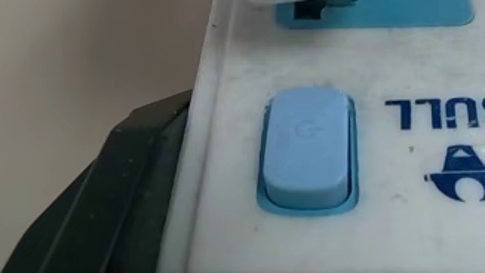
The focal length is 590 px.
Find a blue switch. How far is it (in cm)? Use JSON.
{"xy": [307, 158], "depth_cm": 7.3}
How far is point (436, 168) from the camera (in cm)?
7.5
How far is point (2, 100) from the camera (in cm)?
13.1
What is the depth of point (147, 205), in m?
0.070
